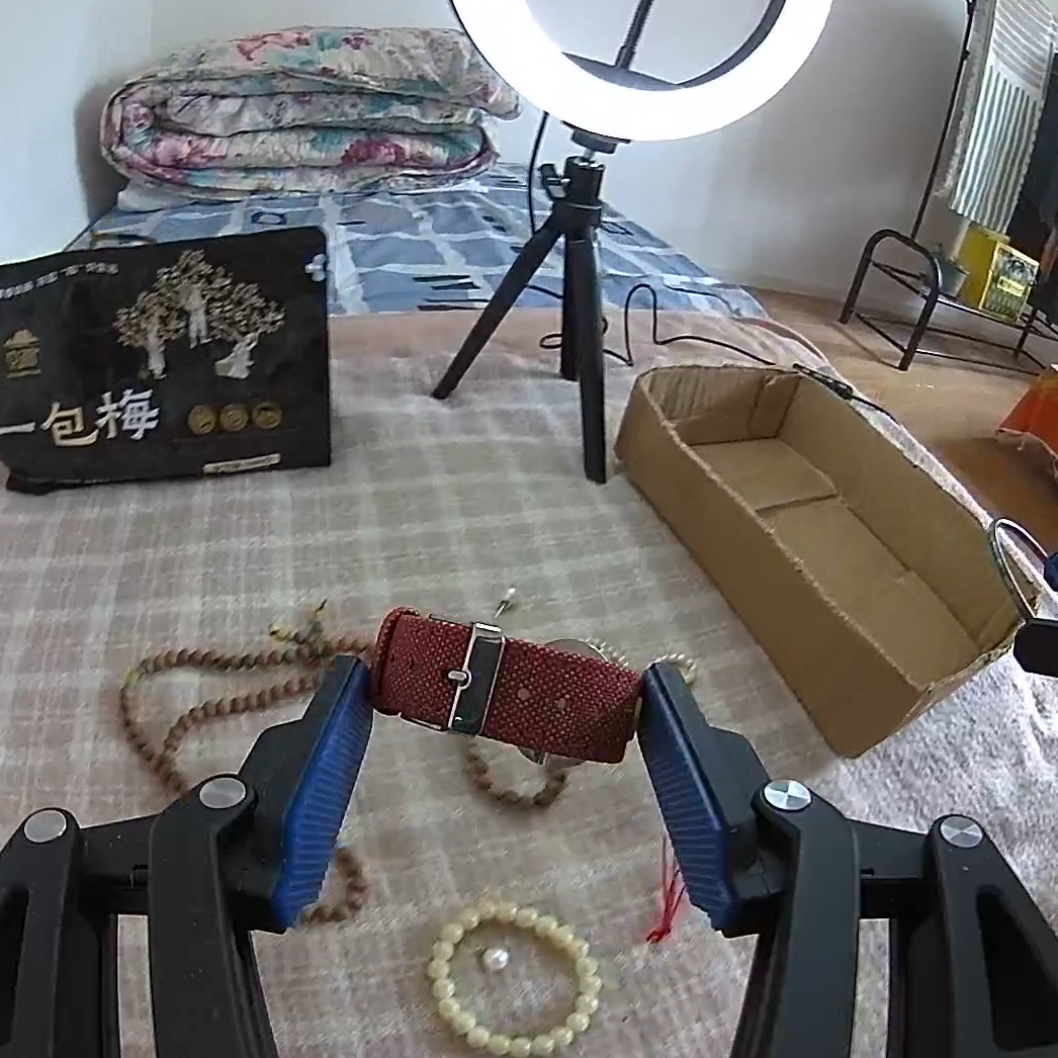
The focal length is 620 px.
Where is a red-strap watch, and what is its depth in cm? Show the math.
Location: (454, 678)
Edge pixels: (375, 655), (635, 718)
Size in pixels = sqrt((635 - 375)^2 + (718 - 655)^2) = 268 px
Physical size ≈ 4.9 cm
Distance = focal length * physical size / size in pixels = 620 * 4.9 / 268 = 11.3 cm
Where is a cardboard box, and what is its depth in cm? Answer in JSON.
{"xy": [853, 567], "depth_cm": 35.6}
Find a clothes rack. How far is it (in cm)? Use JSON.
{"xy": [920, 280], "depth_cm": 161.1}
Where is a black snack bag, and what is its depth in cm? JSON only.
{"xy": [179, 358], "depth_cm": 31.0}
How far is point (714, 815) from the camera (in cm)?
7.2
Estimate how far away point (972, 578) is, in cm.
31.3
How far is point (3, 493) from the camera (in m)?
0.312
